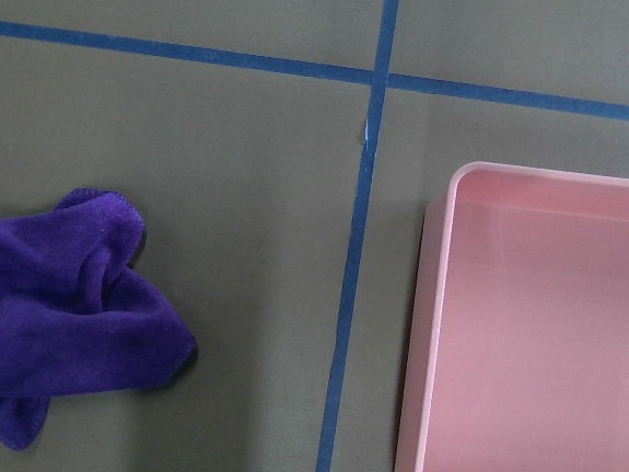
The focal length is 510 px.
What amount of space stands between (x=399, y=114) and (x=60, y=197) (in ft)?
0.81

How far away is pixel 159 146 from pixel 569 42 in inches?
11.61

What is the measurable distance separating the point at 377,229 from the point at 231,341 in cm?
13.0

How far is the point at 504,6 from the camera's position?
0.35 m

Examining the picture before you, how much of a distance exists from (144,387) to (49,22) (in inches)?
10.38

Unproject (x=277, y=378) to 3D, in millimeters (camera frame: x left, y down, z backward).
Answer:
(26, 101, -357)

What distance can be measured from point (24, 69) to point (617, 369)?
0.47 meters

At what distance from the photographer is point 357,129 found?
13.96 inches

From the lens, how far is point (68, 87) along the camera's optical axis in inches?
14.13

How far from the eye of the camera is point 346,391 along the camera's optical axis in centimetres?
35.6

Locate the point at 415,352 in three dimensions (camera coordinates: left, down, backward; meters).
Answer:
(-0.062, 0.072, -0.311)

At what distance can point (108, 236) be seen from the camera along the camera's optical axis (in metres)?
0.34

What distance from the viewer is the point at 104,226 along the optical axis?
0.33 meters

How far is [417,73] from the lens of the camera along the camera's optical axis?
35.4 cm

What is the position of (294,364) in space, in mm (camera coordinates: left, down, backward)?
(14, 91, -356)

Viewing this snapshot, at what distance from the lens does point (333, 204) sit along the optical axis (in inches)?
13.98

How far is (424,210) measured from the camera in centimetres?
35.4

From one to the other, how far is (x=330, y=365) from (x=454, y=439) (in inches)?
3.93
